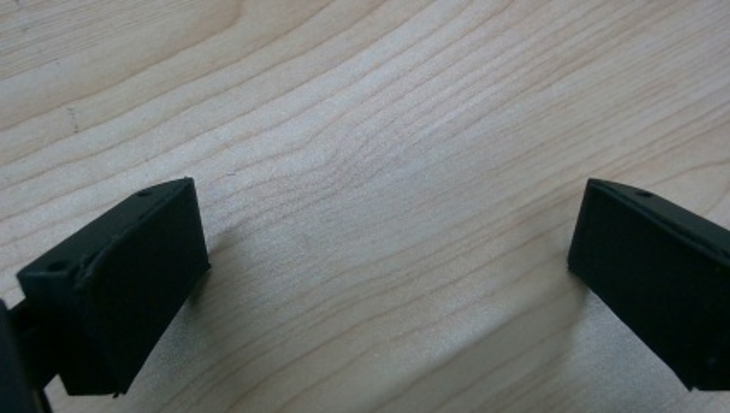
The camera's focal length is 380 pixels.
**Find the real distance, not the image one, between the spot at pixel column 386, row 245 and the spot at pixel column 281, row 59. Measure in inches. No need to be exact.**
3

**How far is the spot at pixel column 259, row 147 located from the spot at pixel column 558, row 291? Measure in inches. No need to be exact.**
4

**what depth is the spot at pixel column 257, row 178 at
Measure in inches. No need to be exact.**
4

**From the camera, how far is the spot at pixel column 178, row 100? Measure in inches. No need to be exact.**
5

